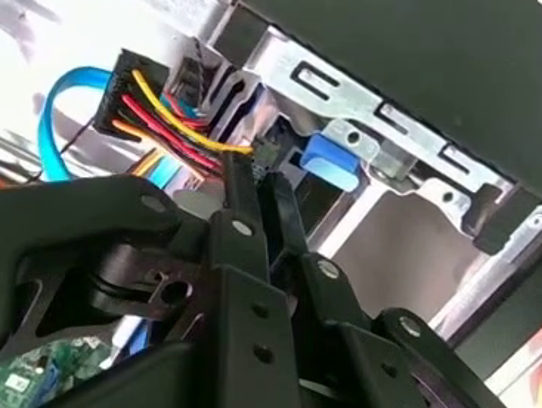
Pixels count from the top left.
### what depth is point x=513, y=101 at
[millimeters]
150 millimeters

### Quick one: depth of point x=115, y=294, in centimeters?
10.4 centimeters

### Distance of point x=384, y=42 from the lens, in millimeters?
139 millimeters

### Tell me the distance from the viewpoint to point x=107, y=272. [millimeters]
104 millimeters

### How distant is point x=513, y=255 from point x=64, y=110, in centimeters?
23.2 centimeters

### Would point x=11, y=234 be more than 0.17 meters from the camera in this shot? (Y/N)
N

